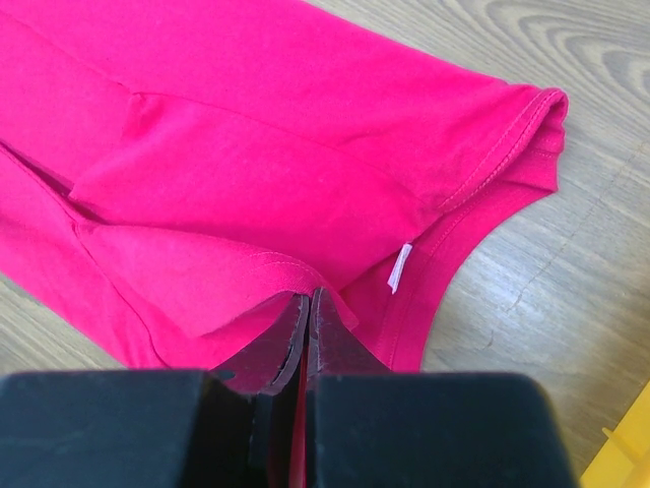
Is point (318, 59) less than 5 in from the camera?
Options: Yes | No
No

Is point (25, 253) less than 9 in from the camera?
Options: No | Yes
No

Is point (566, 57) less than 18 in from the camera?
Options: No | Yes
Yes

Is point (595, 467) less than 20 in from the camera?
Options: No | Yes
Yes

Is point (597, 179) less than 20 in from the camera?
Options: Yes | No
Yes

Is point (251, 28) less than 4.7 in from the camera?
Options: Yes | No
No

